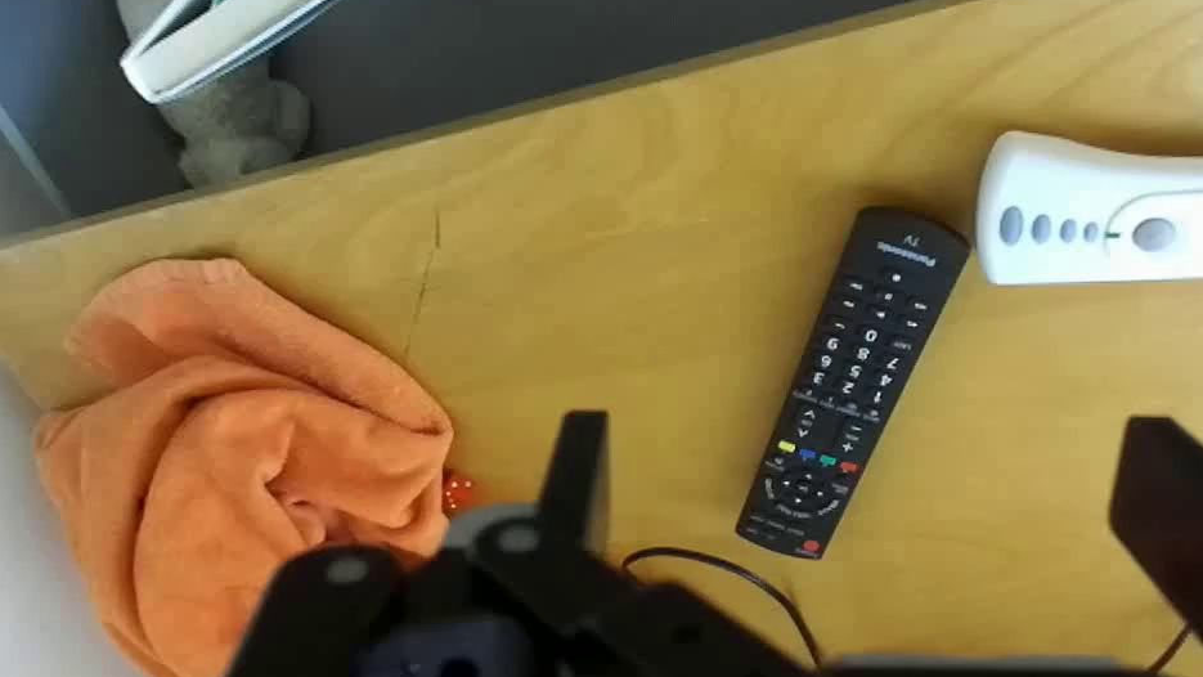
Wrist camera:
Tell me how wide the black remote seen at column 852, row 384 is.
around 4.8 cm

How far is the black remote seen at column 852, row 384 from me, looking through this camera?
around 43.8 cm

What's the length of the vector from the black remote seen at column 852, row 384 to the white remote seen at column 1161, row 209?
around 14.8 cm

